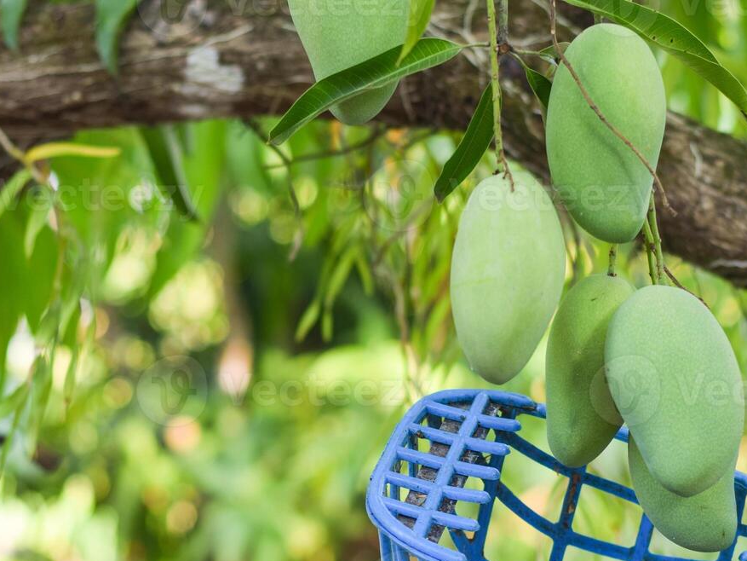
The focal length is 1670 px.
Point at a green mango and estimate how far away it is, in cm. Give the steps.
Pixel: (593, 144)
Opposite edges: (603, 240), (611, 24)
Apparent size = sqrt((611 - 603)^2 + (240 - 24)^2) = 216 px
Actual size ≈ 10.5 cm
Distance from the camera = focal length * actual size / apparent size = 1670 * 10.5 / 216 = 81.2 cm
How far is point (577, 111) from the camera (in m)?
0.818
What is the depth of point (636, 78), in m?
0.819
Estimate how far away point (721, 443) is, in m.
0.811
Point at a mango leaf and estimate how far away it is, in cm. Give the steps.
Pixel: (363, 80)
Opposite edges: (272, 130), (450, 40)
Apparent size = sqrt((450 - 272)^2 + (130 - 40)^2) = 199 px
Actual size ≈ 9.5 cm
Distance from the camera = focal length * actual size / apparent size = 1670 * 9.5 / 199 = 79.7 cm
